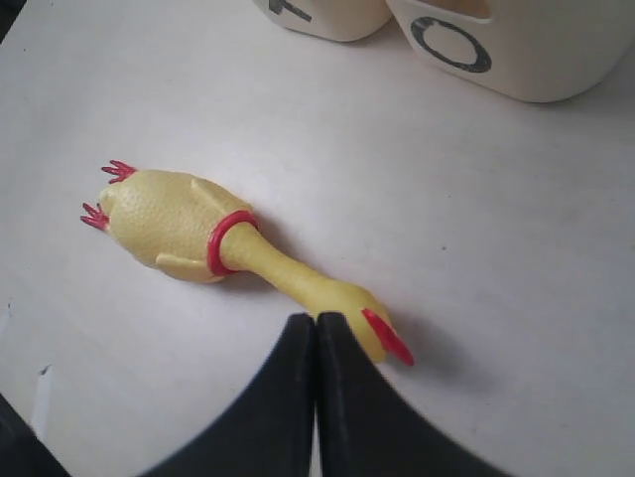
Q: camera to pixel (351,81) distance pls
A: 42.6 cm
Q: Which object has the greater depth, pixel (303,344) or pixel (170,376)?
A: pixel (170,376)
Q: Give me the depth of pixel (600,139).
A: 31.9 cm
Q: Find the depth of pixel (426,276).
A: 33.8 cm
Q: I need to know which is nearer the camera, pixel (373,355) or pixel (35,222).
A: pixel (373,355)
Q: Could you work out the distance between pixel (426,276) and pixel (373,355)?
A: 7.2 cm
Q: How far is it from pixel (600,139) over to pixel (351,81)?
A: 19.8 cm
